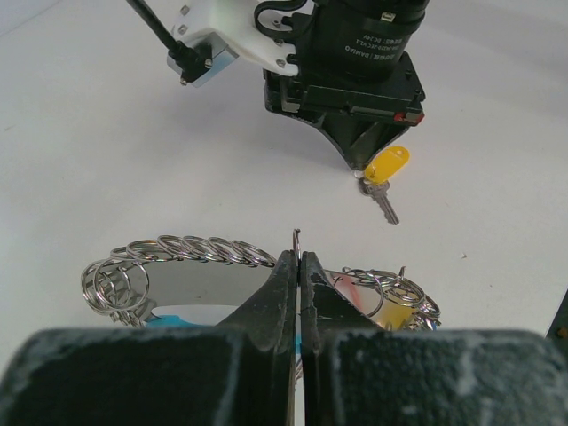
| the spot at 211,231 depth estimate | 32.1 centimetres |
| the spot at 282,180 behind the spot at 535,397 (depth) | 31.0 centimetres |
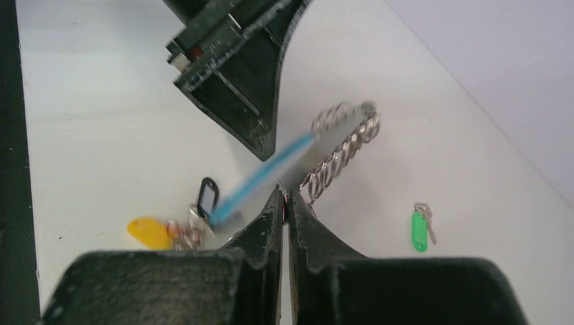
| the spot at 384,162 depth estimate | 38.8 centimetres |
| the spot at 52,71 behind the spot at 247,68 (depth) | 11.1 centimetres |
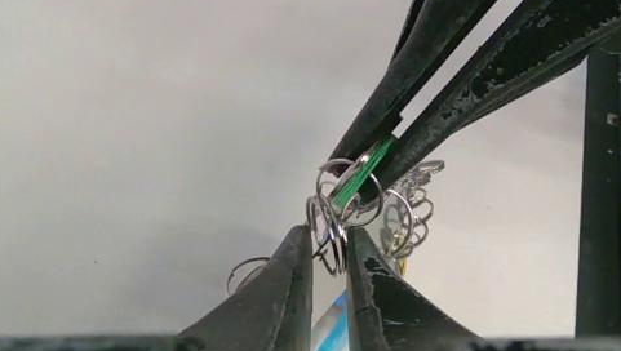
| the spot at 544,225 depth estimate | 35.4 centimetres |
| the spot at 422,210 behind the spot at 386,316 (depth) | 26.8 centimetres |
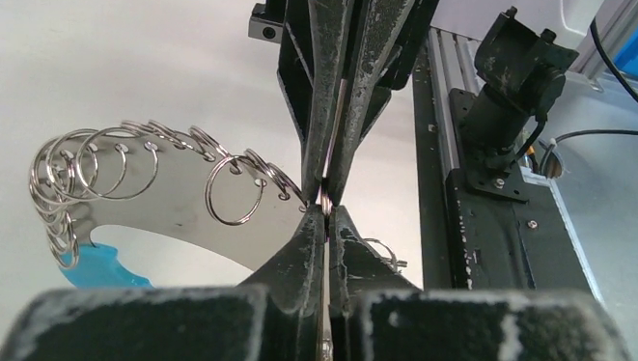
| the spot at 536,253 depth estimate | 38.6 centimetres |
